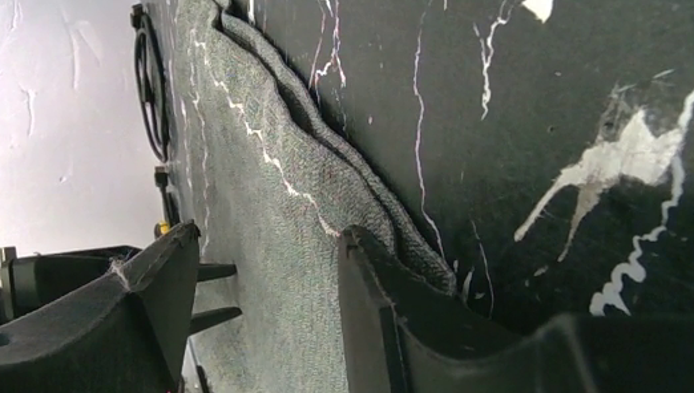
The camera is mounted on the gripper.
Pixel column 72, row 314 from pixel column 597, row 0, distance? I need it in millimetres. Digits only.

86

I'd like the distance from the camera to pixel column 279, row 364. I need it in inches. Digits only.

10.6

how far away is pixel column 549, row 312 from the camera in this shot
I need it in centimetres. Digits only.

9.9

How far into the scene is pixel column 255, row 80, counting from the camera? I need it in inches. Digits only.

8.5

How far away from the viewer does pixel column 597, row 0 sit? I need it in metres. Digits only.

0.078

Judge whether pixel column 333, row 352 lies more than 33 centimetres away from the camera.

Nope.

